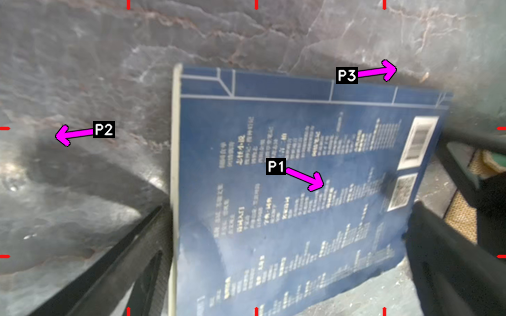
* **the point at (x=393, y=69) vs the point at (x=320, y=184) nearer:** The point at (x=320, y=184).
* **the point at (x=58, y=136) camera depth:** 3 in.
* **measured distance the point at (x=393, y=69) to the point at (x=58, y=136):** 7 in.
